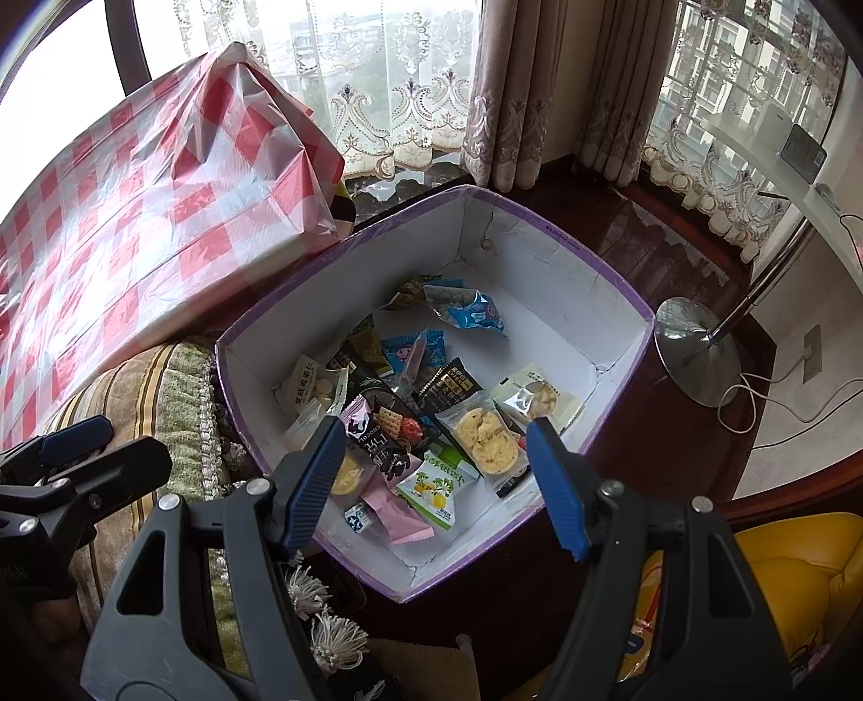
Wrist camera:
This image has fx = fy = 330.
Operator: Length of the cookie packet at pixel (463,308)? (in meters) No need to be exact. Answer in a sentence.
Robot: In real life, the cookie packet at pixel (463,308) is about 0.08 meters long.
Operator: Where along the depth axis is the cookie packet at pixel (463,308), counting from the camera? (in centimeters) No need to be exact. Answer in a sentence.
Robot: The z-distance from the camera to the cookie packet at pixel (463,308) is 34 centimeters.
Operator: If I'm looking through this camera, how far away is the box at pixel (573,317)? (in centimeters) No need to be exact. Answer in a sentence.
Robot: The box at pixel (573,317) lies at roughly 34 centimeters from the camera.
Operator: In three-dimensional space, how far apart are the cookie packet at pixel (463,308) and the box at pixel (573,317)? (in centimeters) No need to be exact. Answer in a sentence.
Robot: The distance of the cookie packet at pixel (463,308) from the box at pixel (573,317) is about 12 centimeters.
